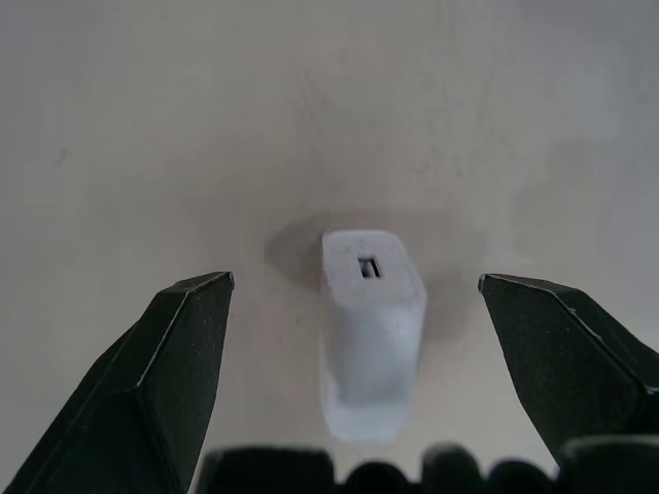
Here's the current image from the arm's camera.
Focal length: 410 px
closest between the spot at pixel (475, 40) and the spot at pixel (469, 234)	spot at pixel (475, 40)
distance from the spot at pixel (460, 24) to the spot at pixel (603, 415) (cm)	8.9
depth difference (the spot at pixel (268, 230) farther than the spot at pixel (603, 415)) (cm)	5.4
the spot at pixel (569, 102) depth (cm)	11.0
